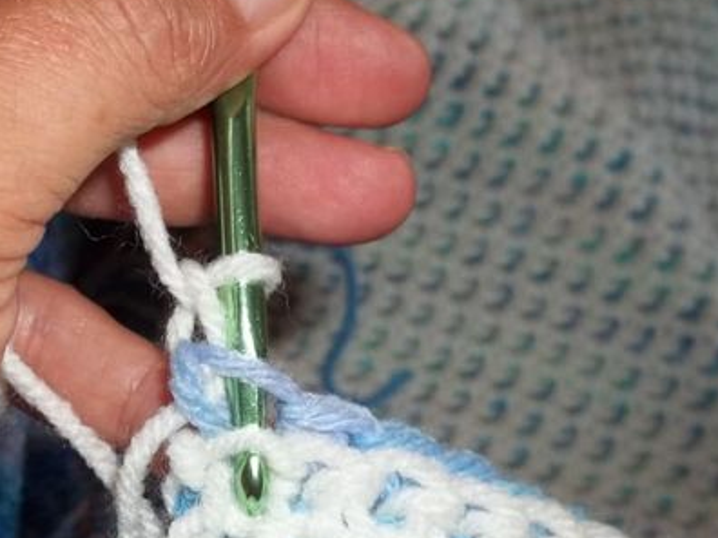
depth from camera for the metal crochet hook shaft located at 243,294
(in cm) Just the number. 21.0
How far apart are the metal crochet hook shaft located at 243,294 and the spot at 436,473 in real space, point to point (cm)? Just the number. 3.0
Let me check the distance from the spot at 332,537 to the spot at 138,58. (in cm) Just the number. 5.7
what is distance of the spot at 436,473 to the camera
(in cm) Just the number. 20.7
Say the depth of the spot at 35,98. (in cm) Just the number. 19.9
